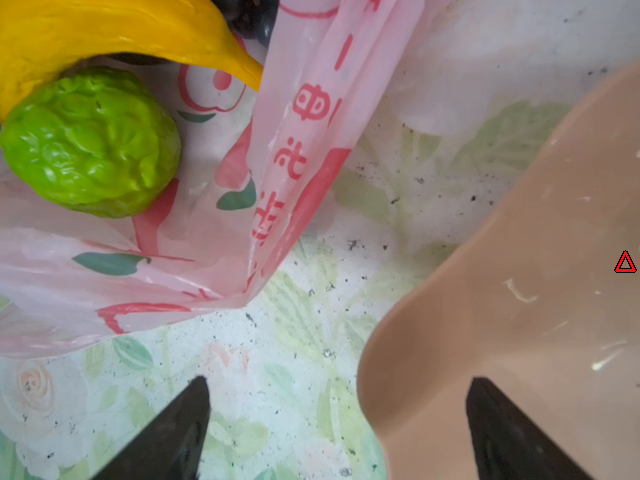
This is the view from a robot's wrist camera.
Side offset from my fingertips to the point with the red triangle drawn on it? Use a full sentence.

Measured left/right from the fingertips, the point with the red triangle drawn on it sits 4.1 in right.

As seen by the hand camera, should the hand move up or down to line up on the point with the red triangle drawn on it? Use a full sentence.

Pointing the TCP at the point with the red triangle drawn on it means moving it in the image up.

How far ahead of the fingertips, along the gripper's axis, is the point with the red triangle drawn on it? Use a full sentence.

In the pointing direction, the distance still to close between the jaws and the point with the red triangle drawn on it is 1.2 in.

